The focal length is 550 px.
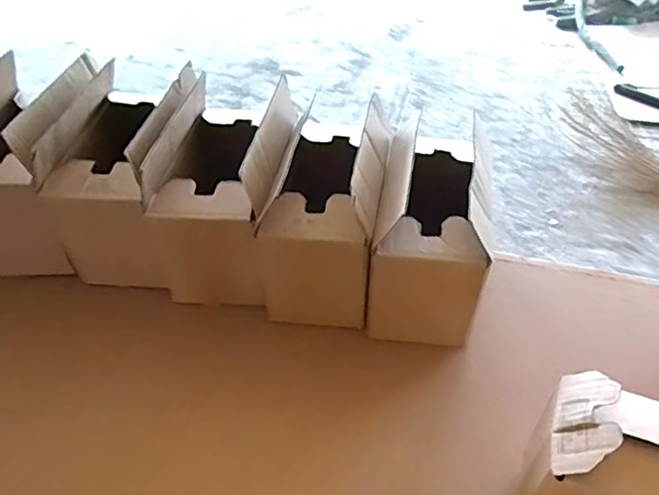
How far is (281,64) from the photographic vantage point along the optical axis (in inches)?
111.87

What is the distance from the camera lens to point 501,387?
640mm

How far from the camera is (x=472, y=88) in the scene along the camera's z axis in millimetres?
2687

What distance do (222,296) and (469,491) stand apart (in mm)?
389

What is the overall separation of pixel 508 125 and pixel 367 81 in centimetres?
72.5

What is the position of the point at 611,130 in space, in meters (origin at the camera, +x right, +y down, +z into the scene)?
(1.173, -0.483, 2.272)

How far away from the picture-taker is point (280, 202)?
653 mm

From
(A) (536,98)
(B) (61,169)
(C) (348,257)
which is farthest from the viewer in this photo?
(A) (536,98)

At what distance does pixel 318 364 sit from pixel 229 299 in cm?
14.6

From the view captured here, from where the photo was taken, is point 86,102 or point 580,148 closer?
point 86,102

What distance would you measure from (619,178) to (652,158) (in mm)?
143

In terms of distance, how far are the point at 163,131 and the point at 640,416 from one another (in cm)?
56.7

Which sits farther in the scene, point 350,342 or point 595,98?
point 595,98

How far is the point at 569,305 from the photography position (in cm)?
76.7

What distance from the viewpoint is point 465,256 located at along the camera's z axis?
23.92 inches

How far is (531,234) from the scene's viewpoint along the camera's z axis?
6.543 ft

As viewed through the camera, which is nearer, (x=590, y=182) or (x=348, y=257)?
(x=348, y=257)

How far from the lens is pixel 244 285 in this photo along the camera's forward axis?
71.6 centimetres

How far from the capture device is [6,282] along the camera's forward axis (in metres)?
0.770

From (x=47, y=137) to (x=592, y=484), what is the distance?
0.661m

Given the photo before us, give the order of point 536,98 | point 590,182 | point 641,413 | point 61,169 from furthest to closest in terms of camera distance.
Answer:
point 536,98 → point 590,182 → point 61,169 → point 641,413

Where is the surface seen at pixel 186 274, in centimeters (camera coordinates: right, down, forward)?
(-18.4, 3.6, 72.3)

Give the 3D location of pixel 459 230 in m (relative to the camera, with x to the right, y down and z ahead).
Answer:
(0.146, -0.018, 0.616)
